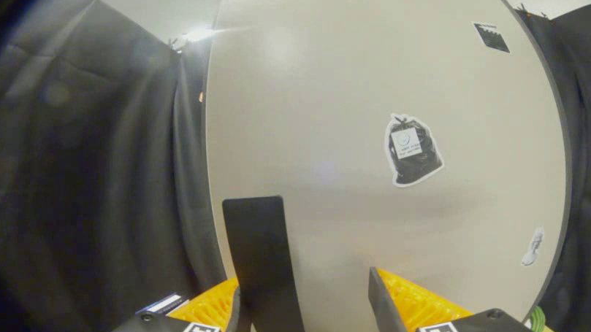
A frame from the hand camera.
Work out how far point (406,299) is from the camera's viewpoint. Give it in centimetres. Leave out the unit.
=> 9.6
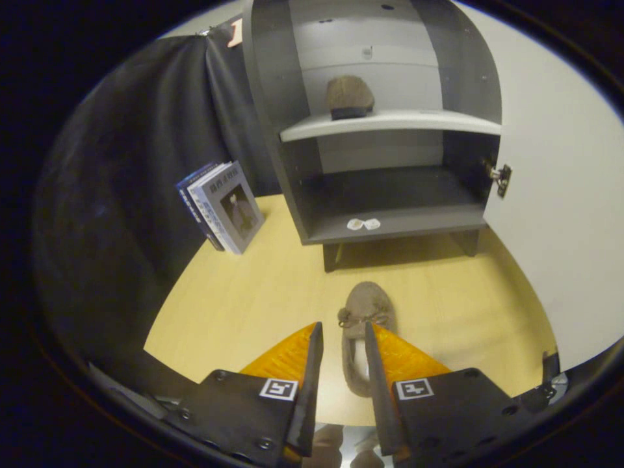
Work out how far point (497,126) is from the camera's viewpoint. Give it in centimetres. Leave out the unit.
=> 18.8
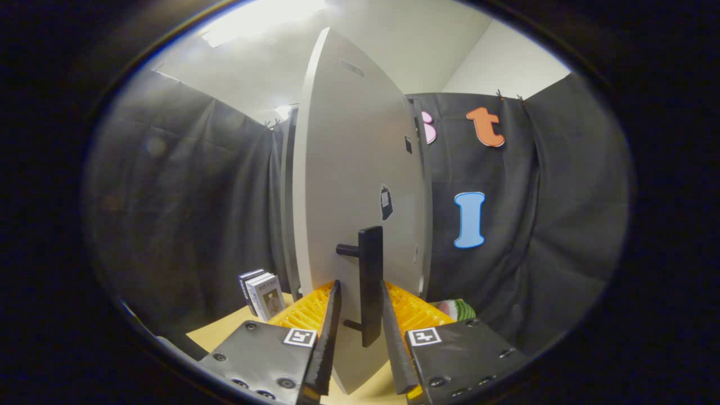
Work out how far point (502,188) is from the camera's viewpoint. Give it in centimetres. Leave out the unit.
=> 68.6
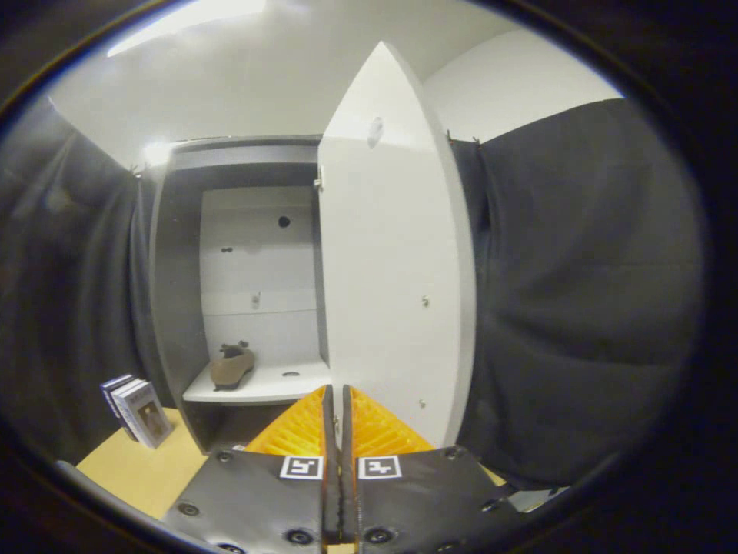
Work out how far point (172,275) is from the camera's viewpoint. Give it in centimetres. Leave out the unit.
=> 43.2
